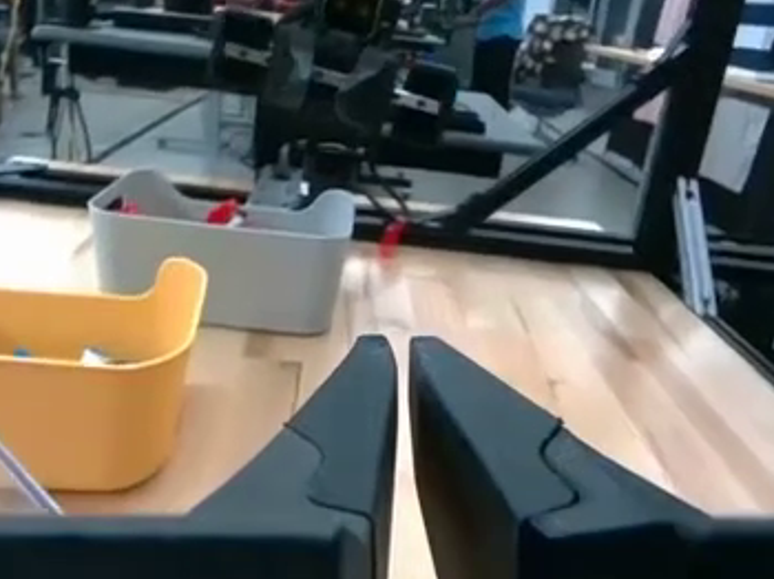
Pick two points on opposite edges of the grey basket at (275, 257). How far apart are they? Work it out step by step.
Physical size ≈ 17.7 cm
Opposite edges: (94, 239), (340, 265)
Apparent size = √((340 - 94)² + (265 - 239)²) = 247 px
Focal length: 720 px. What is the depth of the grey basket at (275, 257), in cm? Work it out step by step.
Distance = focal length × physical size / apparent size = 720 × 17.7 / 247 = 51.6 cm
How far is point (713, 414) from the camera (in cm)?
49.1
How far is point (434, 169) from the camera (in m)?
1.109
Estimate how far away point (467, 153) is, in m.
1.114
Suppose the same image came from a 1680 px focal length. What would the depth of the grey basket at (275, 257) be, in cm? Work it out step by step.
Distance = focal length × physical size / apparent size = 1680 × 17.7 / 247 = 120.4 cm
